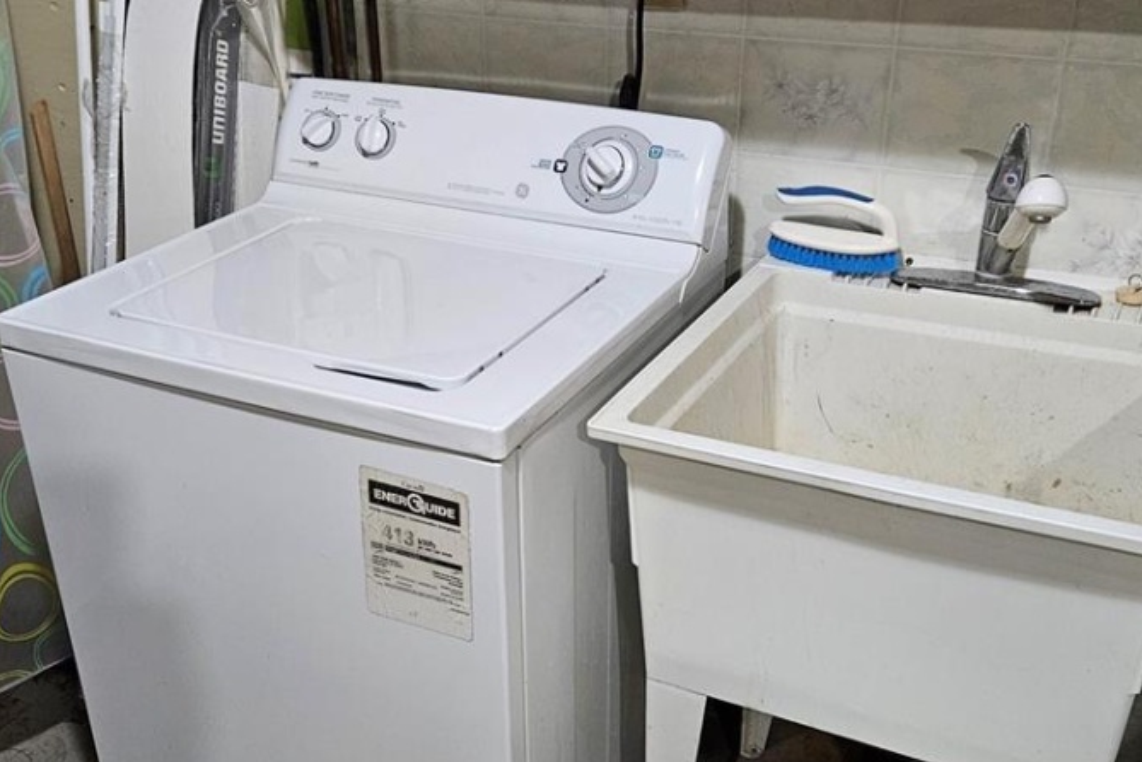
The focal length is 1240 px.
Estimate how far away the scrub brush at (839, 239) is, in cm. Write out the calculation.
Edges: (768, 233), (903, 255)
Actual span parallel to the image plane ~ 16.6 cm
Apparent span = sqrt((903 - 768)**2 + (255 - 233)**2) = 137 px
Depth = focal length * actual span / apparent span = 1240 * 16.6 / 137 = 150.2 cm
